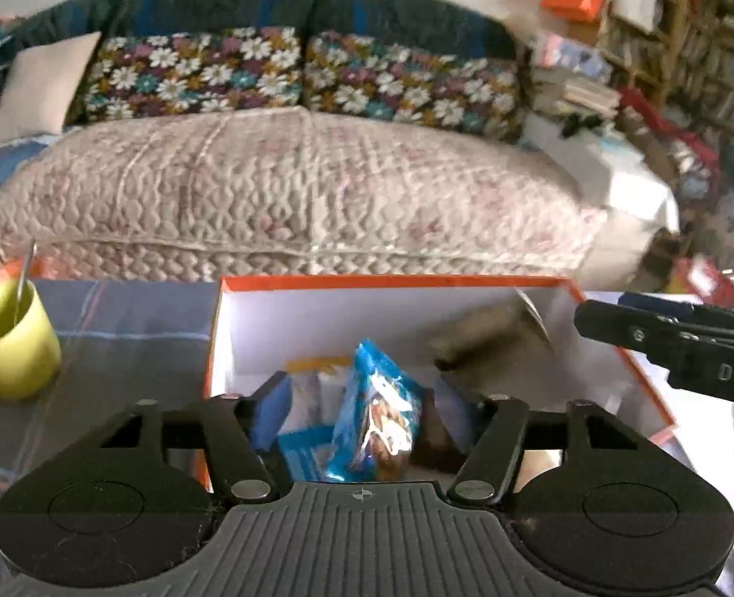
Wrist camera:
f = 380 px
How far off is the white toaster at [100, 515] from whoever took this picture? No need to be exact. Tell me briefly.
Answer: I can't spot any white toaster.
Where in the image do you see the white-lined orange cardboard box, and how far from the camera (in cm)?
Answer: [614, 358], 25 cm
